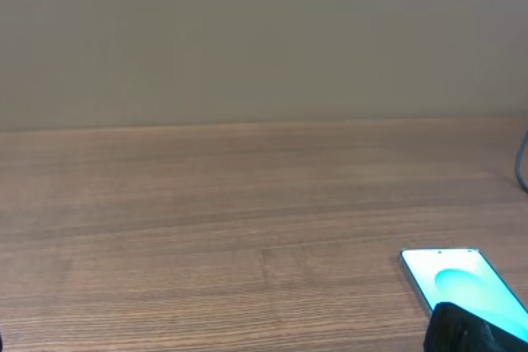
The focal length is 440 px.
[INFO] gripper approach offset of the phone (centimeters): 21.3
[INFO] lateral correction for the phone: right
